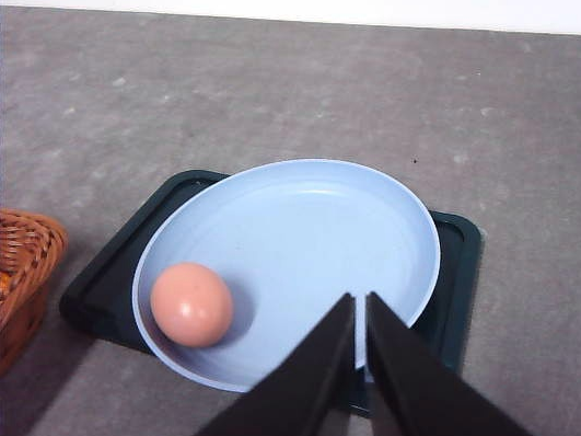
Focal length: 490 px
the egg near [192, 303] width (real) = 4.9 cm
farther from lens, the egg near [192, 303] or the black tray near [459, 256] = The black tray
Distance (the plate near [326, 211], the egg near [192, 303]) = 12.9 cm
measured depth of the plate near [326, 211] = 38.4 cm
